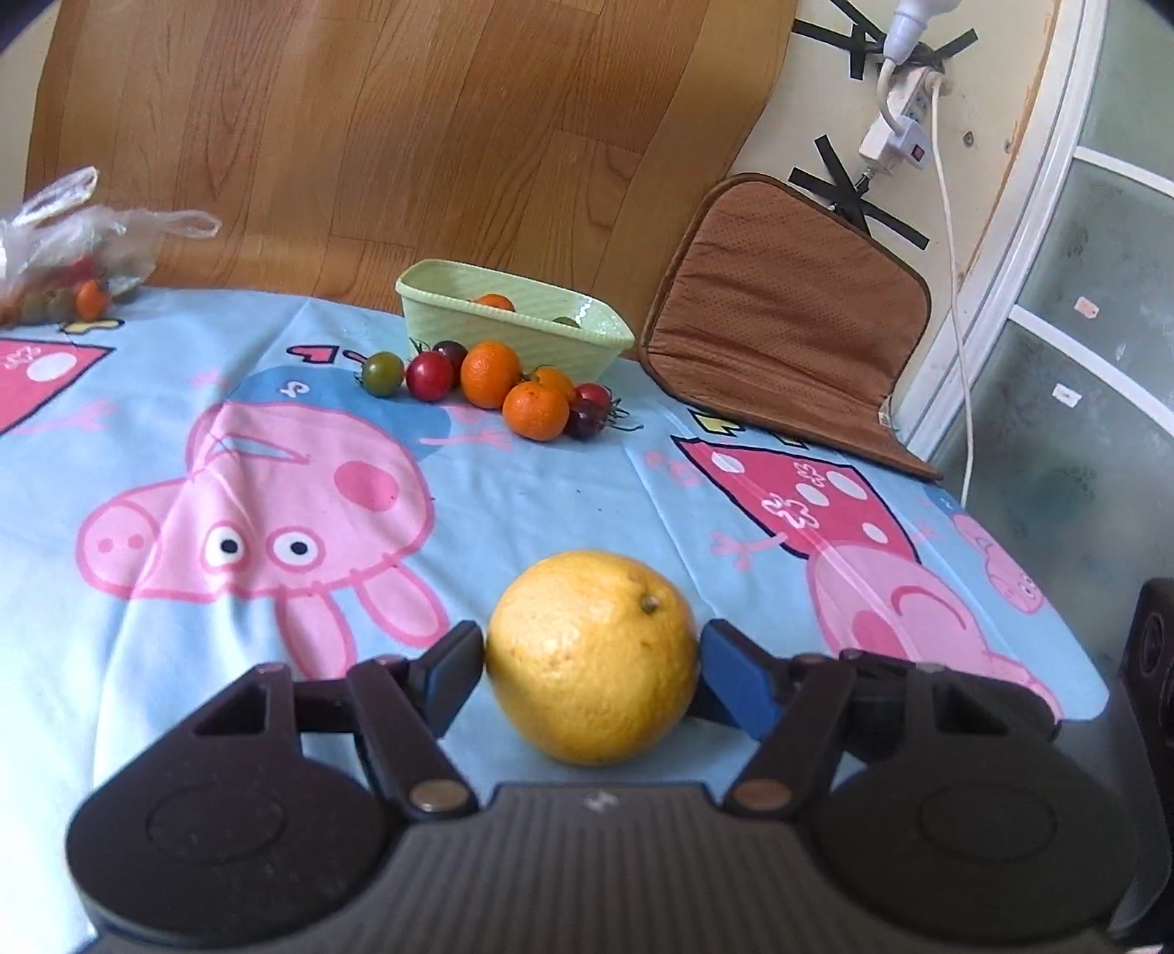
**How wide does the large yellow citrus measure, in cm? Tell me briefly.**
I'd estimate 5.7 cm.

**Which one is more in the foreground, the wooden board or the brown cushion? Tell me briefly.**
Looks like the wooden board.

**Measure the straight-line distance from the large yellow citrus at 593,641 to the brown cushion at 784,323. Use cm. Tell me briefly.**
About 54.0 cm apart.

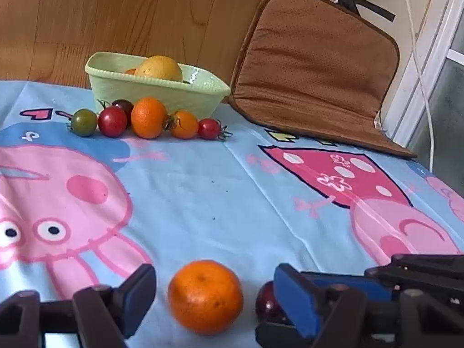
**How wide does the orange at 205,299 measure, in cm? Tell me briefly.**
I'd estimate 3.5 cm.

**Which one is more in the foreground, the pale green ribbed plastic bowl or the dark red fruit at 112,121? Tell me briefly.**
Looks like the dark red fruit.

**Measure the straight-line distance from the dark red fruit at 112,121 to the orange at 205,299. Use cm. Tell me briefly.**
About 22.1 cm apart.

